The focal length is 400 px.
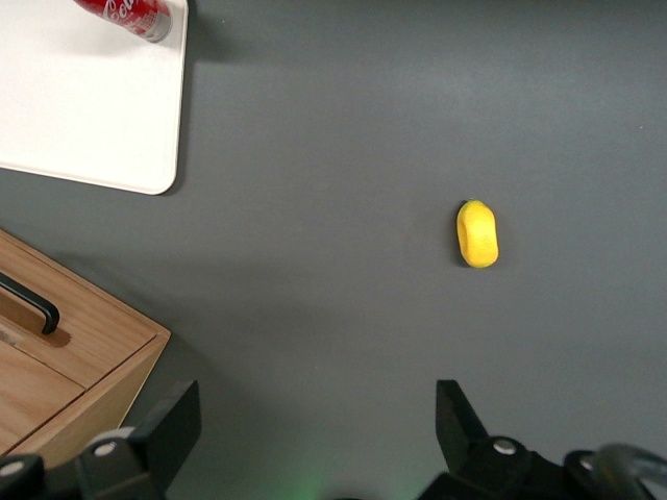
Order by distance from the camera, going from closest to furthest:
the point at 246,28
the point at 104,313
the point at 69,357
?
the point at 69,357, the point at 246,28, the point at 104,313

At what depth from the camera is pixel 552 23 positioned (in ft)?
1.53

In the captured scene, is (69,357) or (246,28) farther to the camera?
(246,28)

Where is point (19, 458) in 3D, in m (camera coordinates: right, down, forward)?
(-0.074, 0.048, 0.092)

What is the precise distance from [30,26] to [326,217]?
0.44m

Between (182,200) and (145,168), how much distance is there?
63mm

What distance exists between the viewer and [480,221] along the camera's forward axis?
47.9cm

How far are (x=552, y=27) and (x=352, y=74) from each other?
0.788 ft

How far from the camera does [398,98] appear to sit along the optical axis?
495 mm

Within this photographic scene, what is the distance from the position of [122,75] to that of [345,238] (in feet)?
1.16

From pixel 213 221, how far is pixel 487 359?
430mm

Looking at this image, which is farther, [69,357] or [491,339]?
[491,339]

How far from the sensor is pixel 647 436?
1.919 feet

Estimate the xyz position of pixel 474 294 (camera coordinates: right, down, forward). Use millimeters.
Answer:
(186, 60, 548)

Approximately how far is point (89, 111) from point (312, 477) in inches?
24.44

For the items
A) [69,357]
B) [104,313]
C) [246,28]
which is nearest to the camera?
[69,357]

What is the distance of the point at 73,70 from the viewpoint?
1.662ft

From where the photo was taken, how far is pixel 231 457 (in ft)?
2.07

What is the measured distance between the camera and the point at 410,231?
533mm

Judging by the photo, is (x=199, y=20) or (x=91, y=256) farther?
(x=91, y=256)

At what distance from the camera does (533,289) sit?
21.33 inches

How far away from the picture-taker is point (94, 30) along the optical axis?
1.624 ft

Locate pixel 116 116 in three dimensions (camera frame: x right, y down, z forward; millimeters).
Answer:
(-288, -175, 517)
